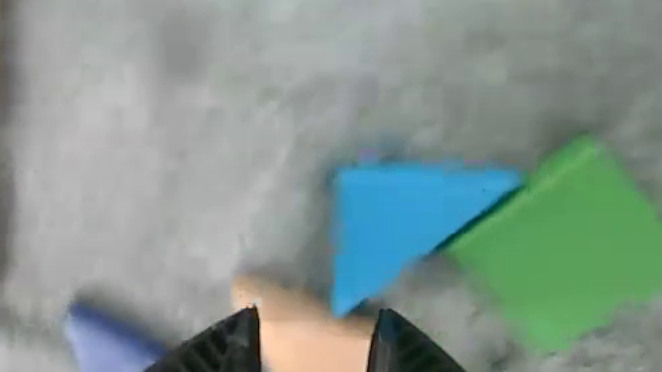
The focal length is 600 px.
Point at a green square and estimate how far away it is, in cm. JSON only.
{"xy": [566, 241], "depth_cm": 11.9}
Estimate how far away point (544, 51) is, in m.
0.11
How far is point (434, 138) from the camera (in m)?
0.12
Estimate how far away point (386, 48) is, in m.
0.11
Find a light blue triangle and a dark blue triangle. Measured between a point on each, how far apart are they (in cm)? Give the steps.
Light blue triangle: at (400, 227), depth ~ 11.8 cm
Dark blue triangle: at (114, 355), depth ~ 13.5 cm
Gap across the image ~ 6.7 cm
Depth gap = 13.5 - 11.8 = 1.7 cm
Straight-line distance = sqrt(gap across the image**2 + depth gap**2) = sqrt(6.7**2 + 1.7**2) = 6.9 cm
